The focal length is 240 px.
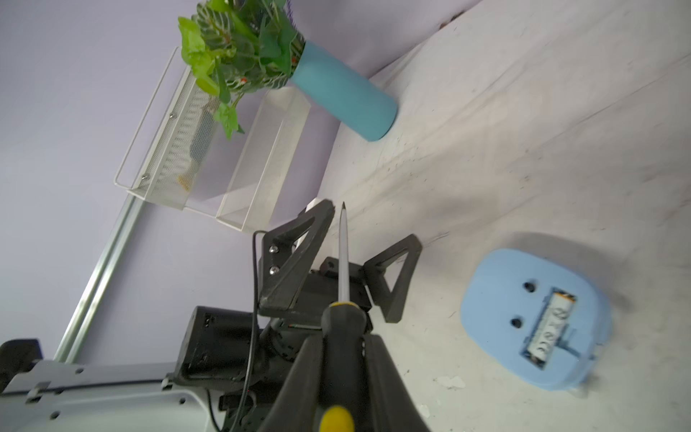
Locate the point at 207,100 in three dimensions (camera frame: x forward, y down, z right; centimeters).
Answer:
(47.9, -20.2, -26.3)

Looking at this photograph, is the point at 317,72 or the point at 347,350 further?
the point at 317,72

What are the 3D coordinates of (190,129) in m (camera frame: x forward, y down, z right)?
(0.466, -0.145, -0.290)

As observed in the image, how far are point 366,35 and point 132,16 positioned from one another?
0.513 metres

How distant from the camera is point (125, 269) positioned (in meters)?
0.535

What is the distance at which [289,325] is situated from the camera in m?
0.194

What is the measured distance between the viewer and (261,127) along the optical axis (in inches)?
24.70

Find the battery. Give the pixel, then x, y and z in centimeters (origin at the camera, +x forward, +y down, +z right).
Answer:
(551, 328), at (18.3, 8.3, 15.9)

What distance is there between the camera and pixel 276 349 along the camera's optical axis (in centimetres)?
23.7

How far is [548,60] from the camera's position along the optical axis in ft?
0.941

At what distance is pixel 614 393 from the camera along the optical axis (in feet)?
0.568

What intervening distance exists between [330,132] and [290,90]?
0.234 meters

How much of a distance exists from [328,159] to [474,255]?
56.0 cm

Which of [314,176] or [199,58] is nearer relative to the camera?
[199,58]

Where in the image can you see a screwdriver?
[343, 261]

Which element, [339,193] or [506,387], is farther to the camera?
[339,193]

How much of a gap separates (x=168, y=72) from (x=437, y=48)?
580mm

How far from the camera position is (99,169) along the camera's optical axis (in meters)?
0.506

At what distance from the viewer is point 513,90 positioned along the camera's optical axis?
31.1cm
